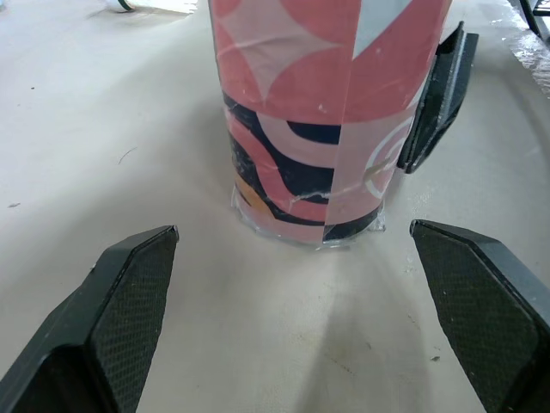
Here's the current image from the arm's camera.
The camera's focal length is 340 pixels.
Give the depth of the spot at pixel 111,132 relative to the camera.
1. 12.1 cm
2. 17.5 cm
2
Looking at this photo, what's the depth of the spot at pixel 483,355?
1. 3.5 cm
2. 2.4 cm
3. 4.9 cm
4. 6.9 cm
4
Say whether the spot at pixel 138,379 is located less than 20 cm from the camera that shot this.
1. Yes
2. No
1
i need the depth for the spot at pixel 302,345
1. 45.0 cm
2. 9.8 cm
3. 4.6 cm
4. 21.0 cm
2
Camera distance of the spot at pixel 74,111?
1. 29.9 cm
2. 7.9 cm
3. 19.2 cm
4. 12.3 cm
3
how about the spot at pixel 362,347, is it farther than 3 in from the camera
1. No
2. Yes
2
